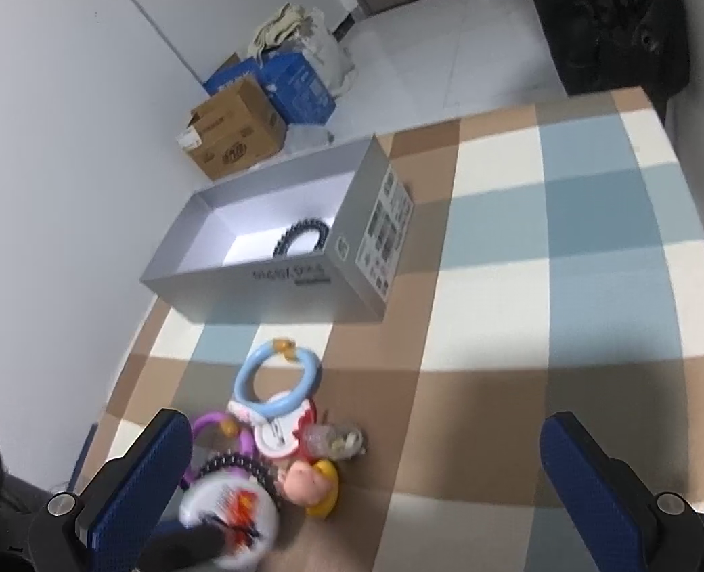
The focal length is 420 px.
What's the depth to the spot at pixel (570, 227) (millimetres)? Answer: Its depth is about 203 mm.
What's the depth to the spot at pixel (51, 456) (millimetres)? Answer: Its depth is about 799 mm.
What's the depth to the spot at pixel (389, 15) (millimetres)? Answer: Its depth is about 2037 mm.
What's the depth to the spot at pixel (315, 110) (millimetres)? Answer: Its depth is about 1384 mm.
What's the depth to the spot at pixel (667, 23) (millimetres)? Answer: Its depth is about 261 mm.
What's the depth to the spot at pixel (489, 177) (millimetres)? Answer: Its depth is about 260 mm.
